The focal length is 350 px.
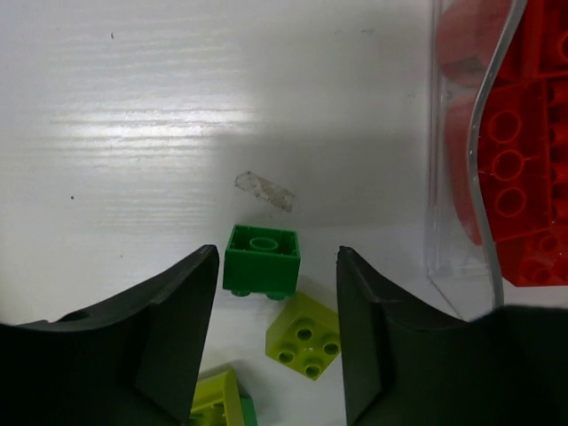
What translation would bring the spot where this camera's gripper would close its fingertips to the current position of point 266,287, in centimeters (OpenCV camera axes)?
(-0.2, 1.5, 0.6)

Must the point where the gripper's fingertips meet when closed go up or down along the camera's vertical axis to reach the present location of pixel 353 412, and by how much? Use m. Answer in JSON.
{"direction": "down", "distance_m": 0.040}

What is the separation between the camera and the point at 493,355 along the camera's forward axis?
0.118ft

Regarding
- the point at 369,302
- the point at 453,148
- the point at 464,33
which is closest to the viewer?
the point at 369,302

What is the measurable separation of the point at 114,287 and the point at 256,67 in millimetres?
132

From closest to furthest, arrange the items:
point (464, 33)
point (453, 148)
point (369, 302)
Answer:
point (369, 302) → point (464, 33) → point (453, 148)

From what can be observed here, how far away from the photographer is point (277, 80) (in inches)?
6.02

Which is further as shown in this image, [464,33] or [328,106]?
[328,106]

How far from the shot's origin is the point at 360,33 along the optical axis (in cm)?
14.8

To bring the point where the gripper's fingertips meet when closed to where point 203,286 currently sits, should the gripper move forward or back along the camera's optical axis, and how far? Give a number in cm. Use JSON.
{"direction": "back", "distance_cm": 2.1}

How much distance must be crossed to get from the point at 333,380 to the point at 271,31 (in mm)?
187

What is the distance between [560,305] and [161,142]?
0.228 meters

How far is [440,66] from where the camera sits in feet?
0.491

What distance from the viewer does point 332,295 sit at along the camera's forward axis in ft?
0.611

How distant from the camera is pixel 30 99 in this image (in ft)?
0.503

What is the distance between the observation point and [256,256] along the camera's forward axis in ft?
0.474

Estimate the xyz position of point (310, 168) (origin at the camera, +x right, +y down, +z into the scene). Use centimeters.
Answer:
(1.2, -2.3, 16.5)

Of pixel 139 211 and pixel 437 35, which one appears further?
pixel 139 211

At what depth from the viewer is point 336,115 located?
158mm

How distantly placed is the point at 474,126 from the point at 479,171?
2.9 centimetres

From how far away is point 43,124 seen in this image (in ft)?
0.514

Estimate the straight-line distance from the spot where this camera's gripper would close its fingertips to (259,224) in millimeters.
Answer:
27

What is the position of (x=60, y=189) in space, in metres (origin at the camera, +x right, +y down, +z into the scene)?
(-0.107, -0.013, 0.166)

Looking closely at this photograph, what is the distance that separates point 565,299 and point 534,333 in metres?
0.208

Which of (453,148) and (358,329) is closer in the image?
(358,329)

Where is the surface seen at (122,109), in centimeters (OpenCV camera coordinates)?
(-7.2, -4.8, 15.5)
